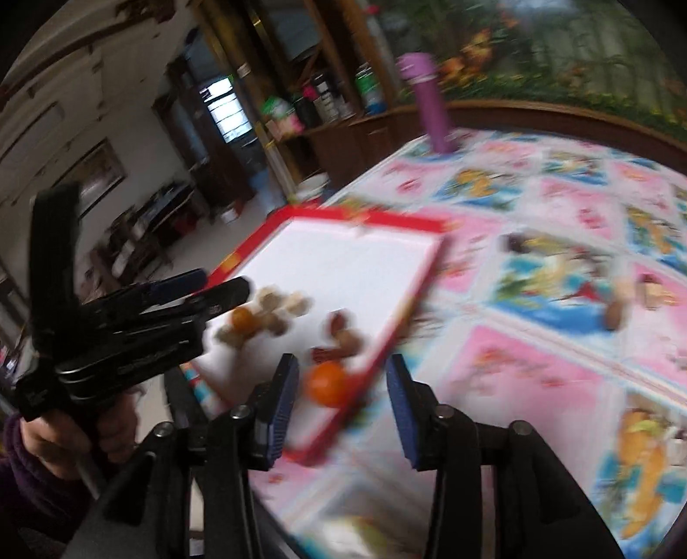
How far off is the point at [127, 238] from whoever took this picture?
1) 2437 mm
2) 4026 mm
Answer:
1) 2437 mm
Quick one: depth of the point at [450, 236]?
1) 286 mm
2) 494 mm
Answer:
1) 286 mm
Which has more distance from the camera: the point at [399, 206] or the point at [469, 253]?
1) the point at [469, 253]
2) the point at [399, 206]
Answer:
2) the point at [399, 206]
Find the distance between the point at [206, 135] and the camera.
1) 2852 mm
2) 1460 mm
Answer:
1) 2852 mm
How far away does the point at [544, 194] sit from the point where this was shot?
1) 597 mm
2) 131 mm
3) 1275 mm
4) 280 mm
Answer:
4) 280 mm
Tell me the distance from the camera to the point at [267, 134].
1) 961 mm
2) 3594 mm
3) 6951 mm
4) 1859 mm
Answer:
4) 1859 mm
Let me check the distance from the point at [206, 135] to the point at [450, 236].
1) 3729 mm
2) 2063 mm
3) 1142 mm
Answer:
1) 3729 mm
